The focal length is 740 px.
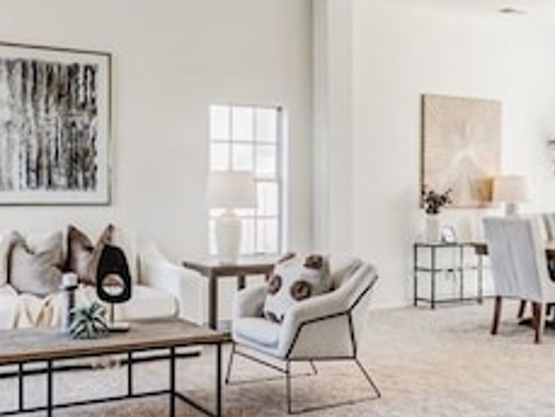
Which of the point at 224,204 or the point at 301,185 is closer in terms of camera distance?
the point at 224,204

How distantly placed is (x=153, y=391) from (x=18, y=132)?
230 centimetres

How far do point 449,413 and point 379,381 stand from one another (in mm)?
656

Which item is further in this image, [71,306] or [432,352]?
[432,352]

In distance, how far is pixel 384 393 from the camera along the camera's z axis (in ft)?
14.6

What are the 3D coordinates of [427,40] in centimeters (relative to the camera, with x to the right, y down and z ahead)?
(152, -176, 793)

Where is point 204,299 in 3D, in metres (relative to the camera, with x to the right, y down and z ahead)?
(-0.57, 0.68, 5.63)

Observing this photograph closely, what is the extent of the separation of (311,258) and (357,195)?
10.5 feet

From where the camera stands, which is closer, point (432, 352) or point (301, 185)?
point (432, 352)

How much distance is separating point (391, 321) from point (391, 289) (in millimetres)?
789

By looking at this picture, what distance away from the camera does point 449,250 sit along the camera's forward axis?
7.97m

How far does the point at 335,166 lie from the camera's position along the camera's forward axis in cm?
682

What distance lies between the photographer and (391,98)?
767 cm

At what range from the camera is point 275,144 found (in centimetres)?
694

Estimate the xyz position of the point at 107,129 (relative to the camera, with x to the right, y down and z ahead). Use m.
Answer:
(-1.36, -0.63, 5.78)

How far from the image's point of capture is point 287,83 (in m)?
6.86

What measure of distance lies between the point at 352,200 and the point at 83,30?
3.07m

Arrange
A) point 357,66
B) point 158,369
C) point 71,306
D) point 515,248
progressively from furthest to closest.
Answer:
point 357,66
point 515,248
point 158,369
point 71,306

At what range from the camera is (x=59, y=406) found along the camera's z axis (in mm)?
3852

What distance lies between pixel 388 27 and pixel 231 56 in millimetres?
1950

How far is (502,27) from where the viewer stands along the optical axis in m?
8.51

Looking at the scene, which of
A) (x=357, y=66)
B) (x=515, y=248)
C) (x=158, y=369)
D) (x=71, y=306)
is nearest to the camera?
(x=71, y=306)

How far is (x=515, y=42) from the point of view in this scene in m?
8.63
